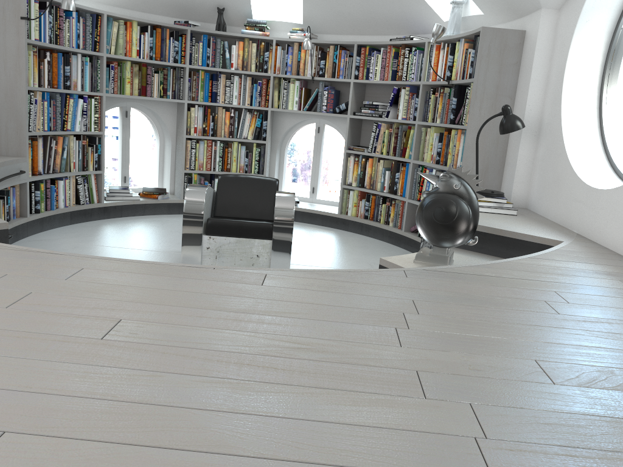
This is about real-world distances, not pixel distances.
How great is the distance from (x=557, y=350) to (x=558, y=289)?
2.18 ft

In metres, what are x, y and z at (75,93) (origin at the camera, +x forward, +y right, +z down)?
(5.40, -2.37, -1.24)

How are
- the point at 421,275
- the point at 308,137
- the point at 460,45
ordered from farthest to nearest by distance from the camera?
the point at 308,137, the point at 460,45, the point at 421,275

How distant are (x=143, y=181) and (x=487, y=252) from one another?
23.2m

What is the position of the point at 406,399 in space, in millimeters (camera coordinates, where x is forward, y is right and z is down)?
(1173, 206, 397)

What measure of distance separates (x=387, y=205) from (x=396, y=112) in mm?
990

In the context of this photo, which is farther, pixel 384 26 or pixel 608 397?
pixel 384 26

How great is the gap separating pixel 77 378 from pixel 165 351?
0.21 m

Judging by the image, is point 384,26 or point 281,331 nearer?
point 281,331

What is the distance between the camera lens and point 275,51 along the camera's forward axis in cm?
603

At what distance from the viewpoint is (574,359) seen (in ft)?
4.81

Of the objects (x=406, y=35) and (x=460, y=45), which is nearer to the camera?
(x=460, y=45)

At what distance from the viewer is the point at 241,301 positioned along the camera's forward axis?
1.67 meters

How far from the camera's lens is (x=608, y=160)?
11.7ft

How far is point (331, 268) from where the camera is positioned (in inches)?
180

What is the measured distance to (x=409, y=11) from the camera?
17.7 feet

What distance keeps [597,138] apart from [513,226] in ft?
3.11

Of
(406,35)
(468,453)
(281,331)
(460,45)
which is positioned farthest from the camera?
(406,35)

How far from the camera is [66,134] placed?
521 centimetres

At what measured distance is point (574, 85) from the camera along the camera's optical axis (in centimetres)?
375

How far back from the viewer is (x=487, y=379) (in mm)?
1304

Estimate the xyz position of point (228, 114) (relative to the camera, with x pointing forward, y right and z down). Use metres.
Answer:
(6.14, -0.95, -1.18)

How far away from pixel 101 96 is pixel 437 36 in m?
3.25
